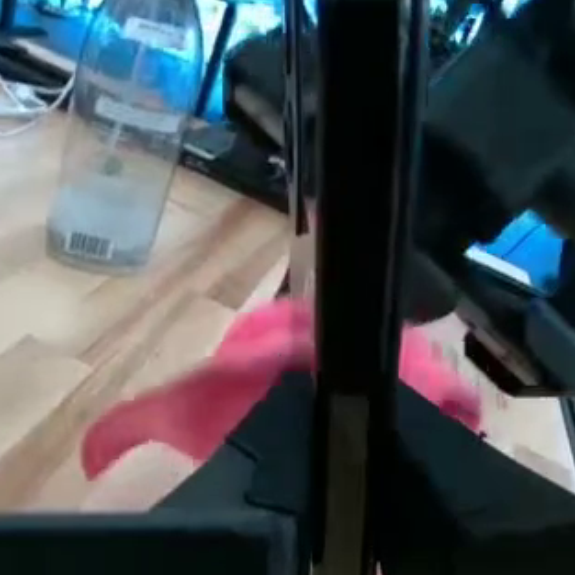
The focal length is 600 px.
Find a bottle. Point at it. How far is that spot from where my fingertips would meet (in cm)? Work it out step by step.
Where the fingertips would meet: pixel (341, 401), depth: about 11.0 cm
Bottle: pixel (140, 67), depth: about 36.6 cm
Ahead = object depth - fingertip depth = 36.6 - 11.0 = 25.6 cm
Right of the fingertips: about -10.0 cm
Down from the fingertips: about -16.1 cm
Straight-line distance = sqrt(ahead^2 + right^2 + down^2) = sqrt(25.6^2 + (-10.0)^2 + (-16.1)^2) = 31.9 cm
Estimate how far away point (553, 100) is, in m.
0.20
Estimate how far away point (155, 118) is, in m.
0.38
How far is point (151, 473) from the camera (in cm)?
29.6
